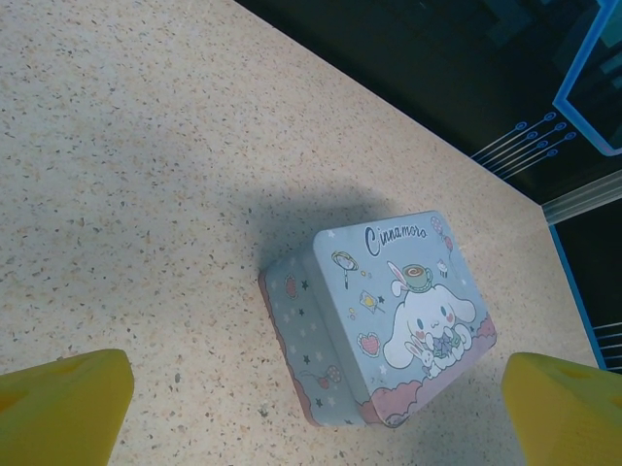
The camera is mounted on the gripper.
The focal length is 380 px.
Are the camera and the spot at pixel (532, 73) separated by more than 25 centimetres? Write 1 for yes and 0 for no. 1
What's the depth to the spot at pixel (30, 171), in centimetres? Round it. 23 centimetres.
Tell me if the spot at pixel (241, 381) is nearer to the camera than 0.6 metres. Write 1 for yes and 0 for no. 1
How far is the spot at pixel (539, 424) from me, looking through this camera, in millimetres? 79 millimetres.
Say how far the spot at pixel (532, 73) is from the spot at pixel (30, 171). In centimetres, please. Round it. 62 centimetres.
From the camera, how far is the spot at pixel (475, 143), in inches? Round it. 26 inches.
